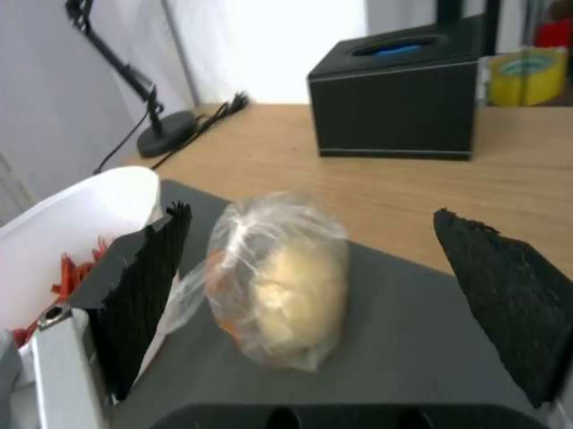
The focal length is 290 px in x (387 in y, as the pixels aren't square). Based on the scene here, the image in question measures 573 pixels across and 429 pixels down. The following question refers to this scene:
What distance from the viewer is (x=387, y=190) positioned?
345 mm

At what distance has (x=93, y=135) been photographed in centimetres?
94.9

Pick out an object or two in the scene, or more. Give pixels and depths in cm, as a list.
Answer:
- black box [397, 110]: 34.6 cm
- baggie [280, 286]: 21.4 cm
- bowl [77, 239]: 37.0 cm

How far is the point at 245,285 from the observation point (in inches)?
8.44

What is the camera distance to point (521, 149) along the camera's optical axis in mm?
325

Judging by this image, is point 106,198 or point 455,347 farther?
point 106,198

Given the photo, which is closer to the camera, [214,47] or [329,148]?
[329,148]

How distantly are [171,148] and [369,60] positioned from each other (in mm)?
456

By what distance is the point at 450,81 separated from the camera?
1.011ft

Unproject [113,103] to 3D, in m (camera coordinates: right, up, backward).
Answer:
(-0.604, 0.275, -1.000)

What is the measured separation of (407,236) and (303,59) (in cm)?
36.0

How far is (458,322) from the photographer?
0.718 feet

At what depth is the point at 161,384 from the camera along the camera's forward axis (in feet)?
0.847

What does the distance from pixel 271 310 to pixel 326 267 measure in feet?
0.163

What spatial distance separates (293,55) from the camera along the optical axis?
1.839 feet

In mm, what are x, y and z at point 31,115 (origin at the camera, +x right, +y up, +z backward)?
(-719, 197, -812)

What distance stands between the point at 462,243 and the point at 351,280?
0.565 feet

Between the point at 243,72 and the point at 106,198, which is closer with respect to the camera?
the point at 106,198
